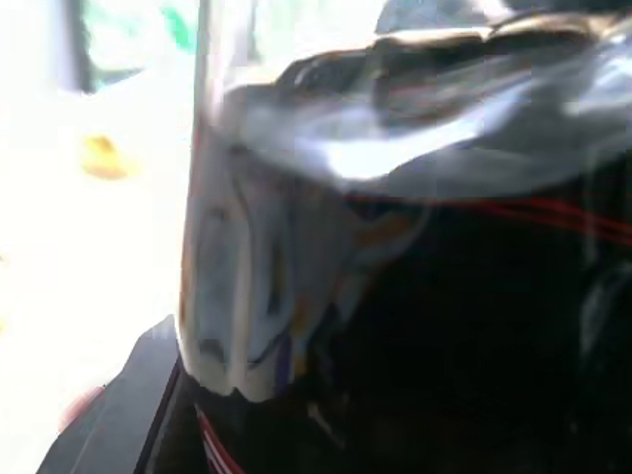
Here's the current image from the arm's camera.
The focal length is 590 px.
From where the picture was taken, the spot at [33, 339] is about thirty-eight centimetres away.
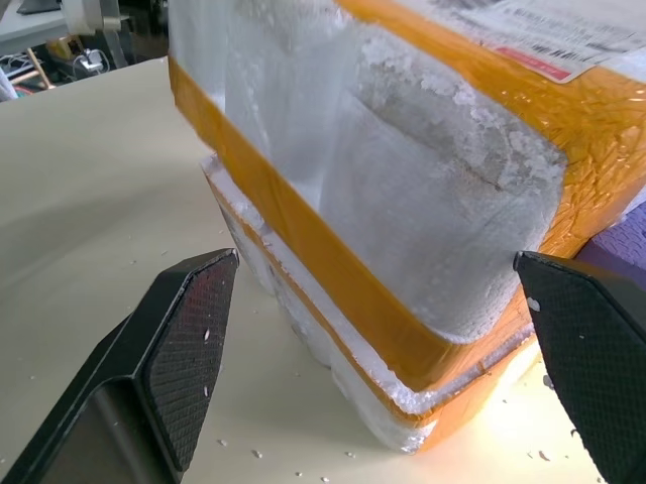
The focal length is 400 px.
From where the picture was taken, the spot at [470, 189] is about nine centimetres away.
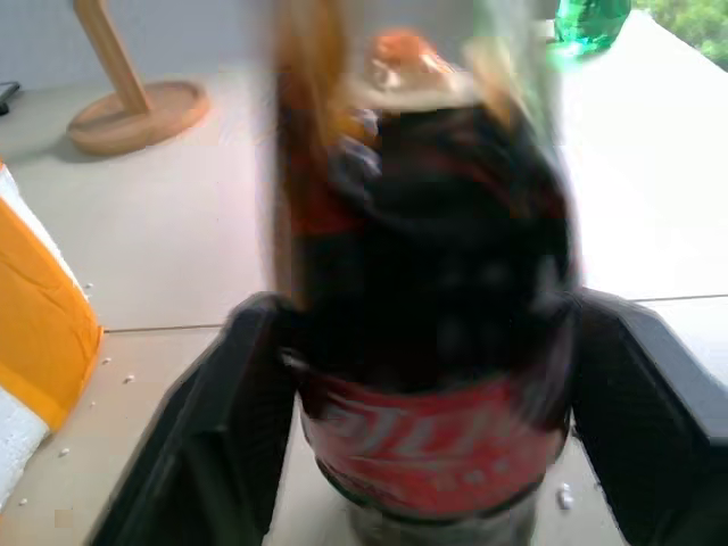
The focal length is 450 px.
From where the picture was taken, the spot at [719, 302] is about eighteen centimetres away.
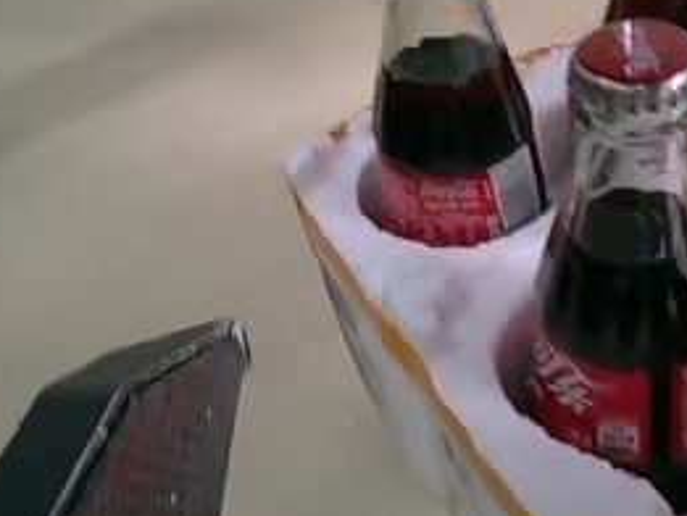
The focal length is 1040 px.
From where the picture was taken, the spot at [411, 275] is about twenty-nine centimetres away.
